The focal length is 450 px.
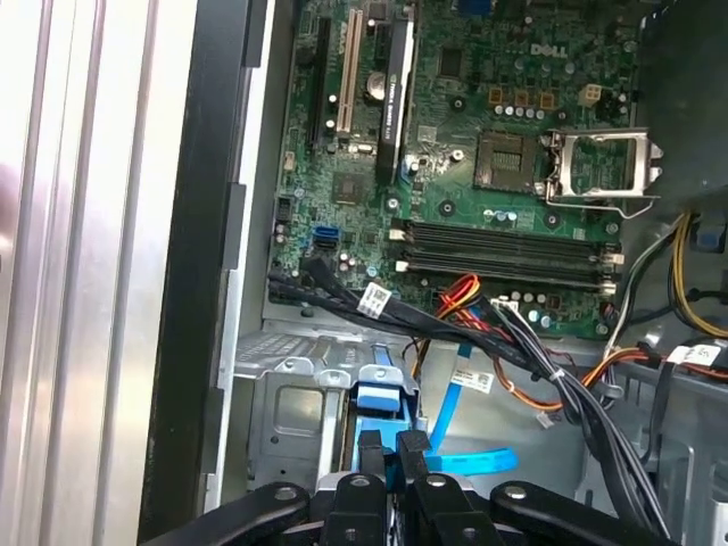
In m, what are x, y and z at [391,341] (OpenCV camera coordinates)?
(0.021, 0.044, 0.313)

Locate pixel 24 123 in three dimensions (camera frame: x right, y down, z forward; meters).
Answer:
(-0.254, -0.117, 0.337)

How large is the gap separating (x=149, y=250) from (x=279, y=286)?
12.4 centimetres

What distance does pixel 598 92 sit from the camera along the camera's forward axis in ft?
1.017

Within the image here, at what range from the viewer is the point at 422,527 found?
0.101 m

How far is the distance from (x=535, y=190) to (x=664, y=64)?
0.381ft

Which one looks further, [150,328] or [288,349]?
[150,328]

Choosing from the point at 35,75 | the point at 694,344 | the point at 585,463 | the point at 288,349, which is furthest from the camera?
the point at 35,75

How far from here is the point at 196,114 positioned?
0.530 ft

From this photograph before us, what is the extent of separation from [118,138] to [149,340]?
15.4cm

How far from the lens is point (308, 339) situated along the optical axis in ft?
0.978

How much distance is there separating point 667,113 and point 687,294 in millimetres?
131

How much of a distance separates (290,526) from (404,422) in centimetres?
8.5

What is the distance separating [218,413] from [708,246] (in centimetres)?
35.5

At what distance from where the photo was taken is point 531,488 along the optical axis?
109mm

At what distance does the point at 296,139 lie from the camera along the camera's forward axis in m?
0.318

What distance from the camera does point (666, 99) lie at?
29.3cm

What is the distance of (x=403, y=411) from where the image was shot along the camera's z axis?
182 mm

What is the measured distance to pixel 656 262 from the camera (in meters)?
0.322

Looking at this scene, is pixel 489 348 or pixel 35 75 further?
pixel 35 75

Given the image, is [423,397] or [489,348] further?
[423,397]

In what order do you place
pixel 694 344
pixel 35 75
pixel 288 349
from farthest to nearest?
pixel 35 75
pixel 694 344
pixel 288 349

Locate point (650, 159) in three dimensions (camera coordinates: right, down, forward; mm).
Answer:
(190, -78, 293)
